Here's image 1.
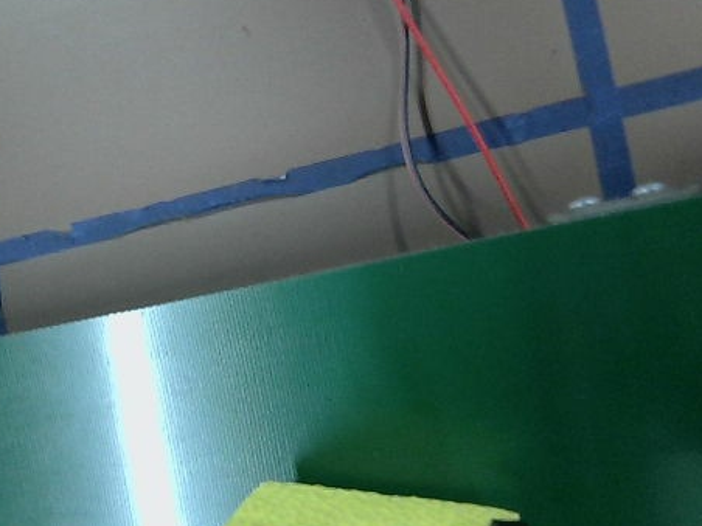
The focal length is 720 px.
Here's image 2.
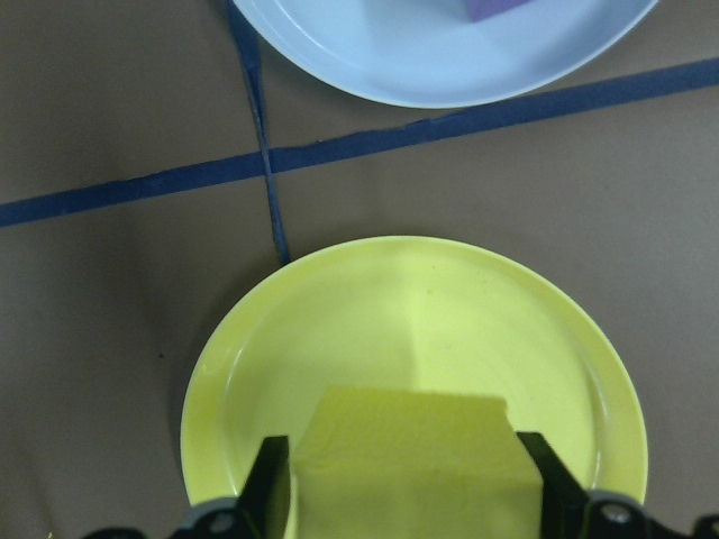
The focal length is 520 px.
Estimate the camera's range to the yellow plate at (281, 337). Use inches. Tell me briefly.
Close to 9.1 inches.
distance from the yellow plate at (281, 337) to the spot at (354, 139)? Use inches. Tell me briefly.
About 3.6 inches.
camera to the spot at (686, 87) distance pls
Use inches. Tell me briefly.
It's about 8.1 inches away.
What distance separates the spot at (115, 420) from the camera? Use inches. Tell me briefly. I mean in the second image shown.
9.9 inches, roughly.
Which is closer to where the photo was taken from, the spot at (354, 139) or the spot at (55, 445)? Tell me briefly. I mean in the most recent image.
It's the spot at (354, 139).
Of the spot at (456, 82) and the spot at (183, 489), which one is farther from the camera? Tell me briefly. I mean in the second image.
The spot at (183, 489), by depth.
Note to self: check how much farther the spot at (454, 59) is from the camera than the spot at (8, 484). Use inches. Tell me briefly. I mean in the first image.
1.8 inches, approximately.
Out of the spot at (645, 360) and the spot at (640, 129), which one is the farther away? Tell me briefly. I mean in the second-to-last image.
The spot at (640, 129) is farther.
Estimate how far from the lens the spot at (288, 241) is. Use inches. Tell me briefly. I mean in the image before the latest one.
That's 10.3 inches.
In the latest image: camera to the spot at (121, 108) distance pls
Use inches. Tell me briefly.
Looks like 9.0 inches.
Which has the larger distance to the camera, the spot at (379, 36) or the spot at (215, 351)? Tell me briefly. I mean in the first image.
The farther one is the spot at (379, 36).
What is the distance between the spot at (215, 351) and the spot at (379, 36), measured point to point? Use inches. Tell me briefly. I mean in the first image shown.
My estimate is 5.2 inches.
